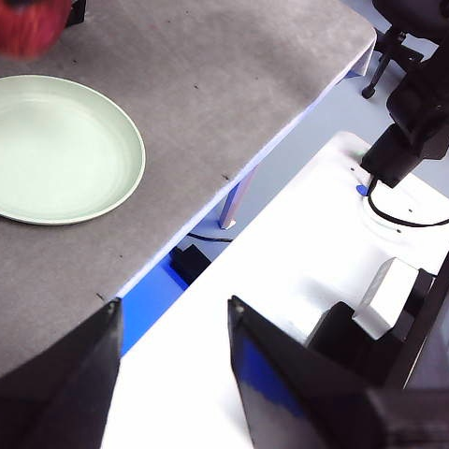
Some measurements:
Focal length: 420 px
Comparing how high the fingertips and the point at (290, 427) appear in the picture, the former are higher.
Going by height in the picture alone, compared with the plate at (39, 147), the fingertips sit lower.
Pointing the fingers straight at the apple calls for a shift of 121 mm left and 101 mm up.
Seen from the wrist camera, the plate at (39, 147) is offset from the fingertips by 141 mm left.
